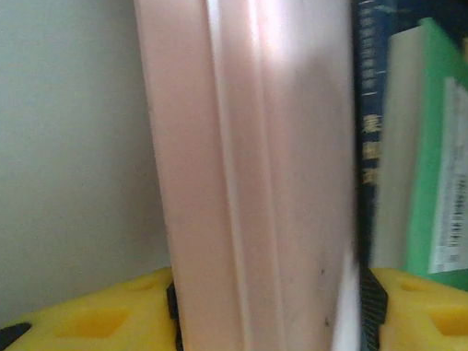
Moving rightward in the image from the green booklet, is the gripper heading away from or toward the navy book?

away from

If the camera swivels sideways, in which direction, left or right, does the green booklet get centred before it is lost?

right

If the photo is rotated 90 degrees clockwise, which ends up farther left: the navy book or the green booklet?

the green booklet

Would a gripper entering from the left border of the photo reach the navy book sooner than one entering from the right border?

no

